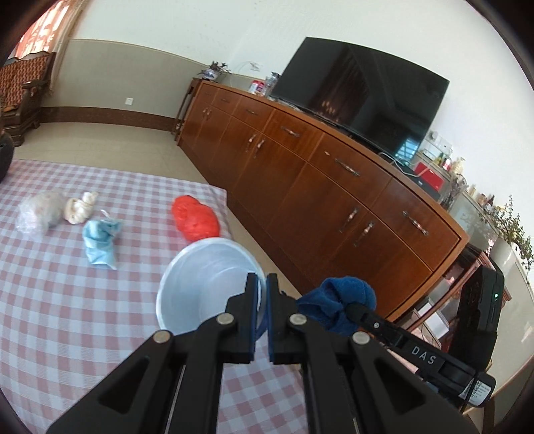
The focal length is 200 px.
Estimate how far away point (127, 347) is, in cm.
14.3
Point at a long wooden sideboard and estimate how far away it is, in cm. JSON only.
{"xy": [334, 187], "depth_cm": 86.5}
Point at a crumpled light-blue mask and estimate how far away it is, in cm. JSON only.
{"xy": [100, 238], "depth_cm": 19.1}
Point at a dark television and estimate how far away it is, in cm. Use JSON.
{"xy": [360, 97], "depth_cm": 96.3}
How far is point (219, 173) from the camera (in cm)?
144.4
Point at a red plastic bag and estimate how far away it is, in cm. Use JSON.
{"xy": [195, 217], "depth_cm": 27.7}
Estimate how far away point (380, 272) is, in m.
0.73
